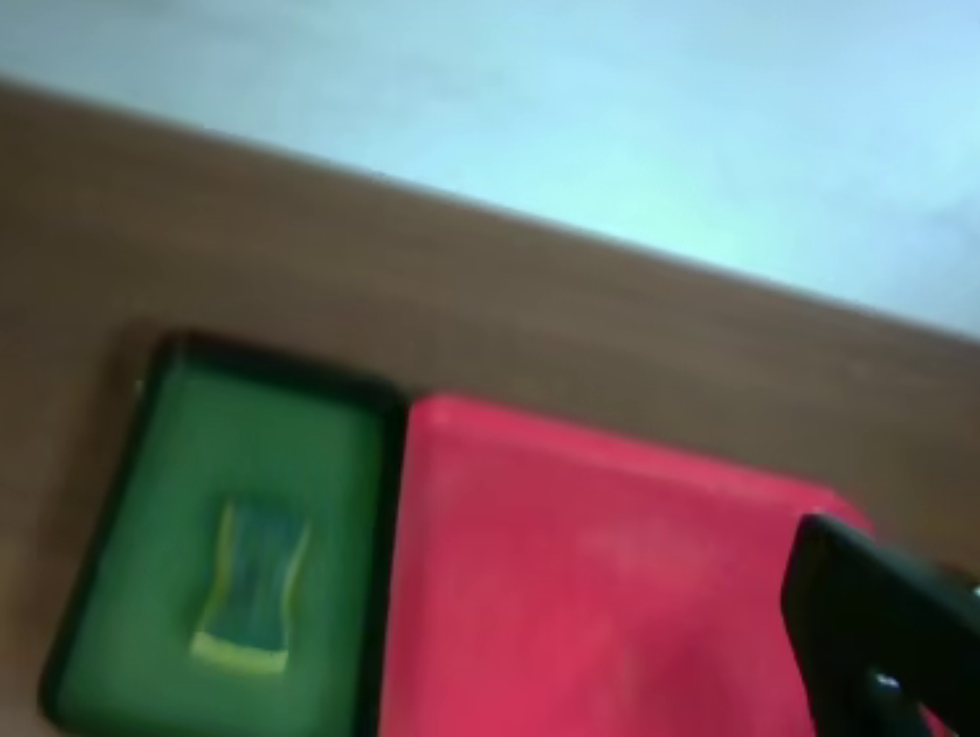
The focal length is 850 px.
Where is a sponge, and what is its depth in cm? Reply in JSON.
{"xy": [242, 641], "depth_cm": 49.8}
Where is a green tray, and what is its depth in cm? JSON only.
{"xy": [263, 423], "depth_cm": 61.8}
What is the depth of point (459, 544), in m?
0.60
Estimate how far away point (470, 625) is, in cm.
56.3
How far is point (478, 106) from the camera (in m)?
0.76
